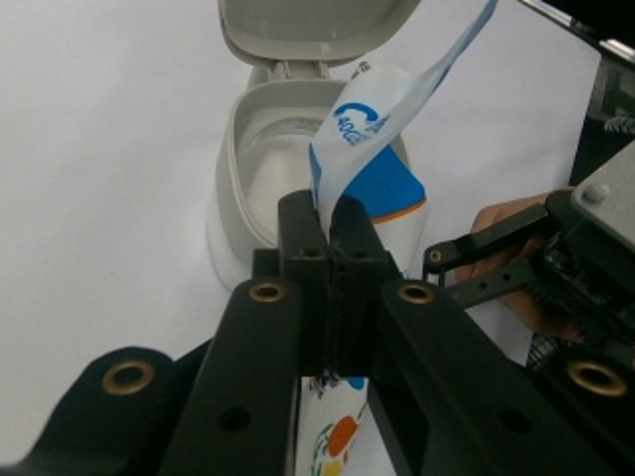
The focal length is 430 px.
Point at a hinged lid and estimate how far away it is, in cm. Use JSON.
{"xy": [300, 30], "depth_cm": 17.4}
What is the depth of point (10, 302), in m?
0.221
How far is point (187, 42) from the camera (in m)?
0.292
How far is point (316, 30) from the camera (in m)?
0.175
